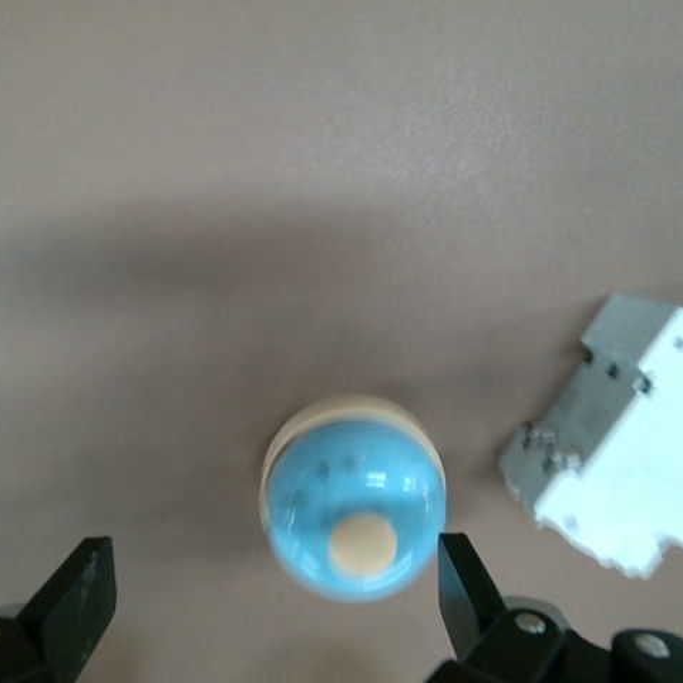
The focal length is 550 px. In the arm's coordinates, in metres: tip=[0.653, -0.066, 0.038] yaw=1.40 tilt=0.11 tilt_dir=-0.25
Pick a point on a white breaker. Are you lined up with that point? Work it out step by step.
White breaker: pixel (642, 463)
Going straight down, the gripper lands at: (276, 544)
Error right in the image ≈ 0.110 m
Error up in the image ≈ 0.022 m
Image right, in the arm's axes = (cos(yaw), sin(yaw)) = (cos(1.40), sin(1.40)) = (0.170, 0.985)
Image up, in the arm's axes = (-sin(yaw), cos(yaw)) = (-0.985, 0.170)
Move = error right · image right + error up · image up = 0.110 · (0.170, 0.985) + 0.022 · (-0.985, 0.170) = (-0.003, 0.112) m
Goal = tip + move = (0.653, -0.066) + (-0.003, 0.112) = (0.650, 0.046) m
Length of the move = √((-0.003)² + 0.112²) = 0.112 m
Lined up (within 0.02 m)? 0.112 ≥ 0.02, so no
